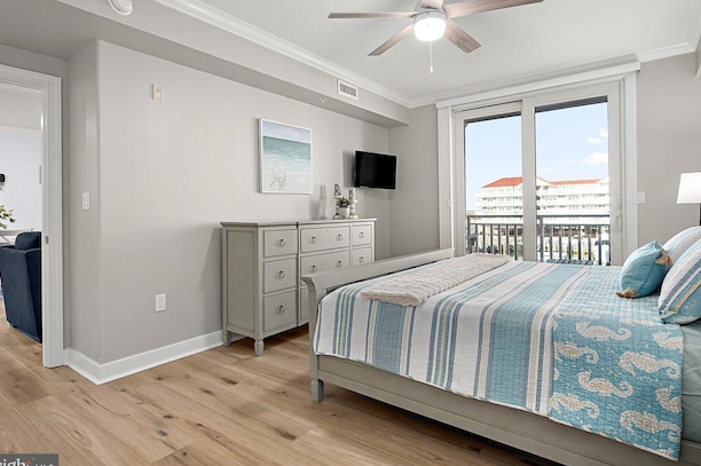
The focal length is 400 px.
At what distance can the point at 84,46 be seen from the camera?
261 centimetres

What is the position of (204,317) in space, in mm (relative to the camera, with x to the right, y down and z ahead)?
(-1186, 688, 3194)

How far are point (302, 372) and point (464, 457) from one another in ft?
4.09

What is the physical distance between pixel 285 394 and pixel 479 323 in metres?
1.29

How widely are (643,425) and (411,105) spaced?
174 inches

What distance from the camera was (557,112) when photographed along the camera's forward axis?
4.30 meters

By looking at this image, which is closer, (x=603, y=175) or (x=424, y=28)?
(x=424, y=28)

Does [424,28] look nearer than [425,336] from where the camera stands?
No

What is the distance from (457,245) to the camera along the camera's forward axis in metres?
4.94

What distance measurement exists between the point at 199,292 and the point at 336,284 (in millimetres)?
1434

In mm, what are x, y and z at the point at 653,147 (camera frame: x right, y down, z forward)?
(2796, -793, 3696)

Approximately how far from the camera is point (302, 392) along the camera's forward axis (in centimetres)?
237

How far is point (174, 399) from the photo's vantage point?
2.30 metres

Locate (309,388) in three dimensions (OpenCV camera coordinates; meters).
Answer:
(-0.25, 0.96, 2.42)

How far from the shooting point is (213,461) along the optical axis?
5.60 ft

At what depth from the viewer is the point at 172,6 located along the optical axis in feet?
8.42

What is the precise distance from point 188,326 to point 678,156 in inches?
176

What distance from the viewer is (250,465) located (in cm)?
168

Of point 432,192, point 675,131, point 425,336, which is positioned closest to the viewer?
point 425,336

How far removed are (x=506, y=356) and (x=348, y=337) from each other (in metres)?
0.78

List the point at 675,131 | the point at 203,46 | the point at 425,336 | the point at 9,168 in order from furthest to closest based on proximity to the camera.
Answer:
the point at 9,168, the point at 675,131, the point at 203,46, the point at 425,336

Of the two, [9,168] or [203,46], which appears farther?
[9,168]

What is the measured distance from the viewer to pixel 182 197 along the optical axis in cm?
302
